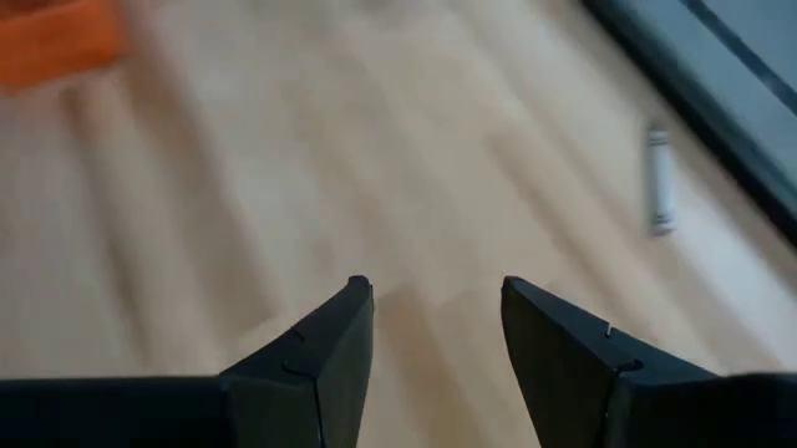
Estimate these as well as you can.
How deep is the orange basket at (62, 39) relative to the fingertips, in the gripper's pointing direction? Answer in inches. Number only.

8

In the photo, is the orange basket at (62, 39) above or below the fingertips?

above

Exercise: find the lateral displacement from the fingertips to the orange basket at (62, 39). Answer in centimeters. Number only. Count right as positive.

-25

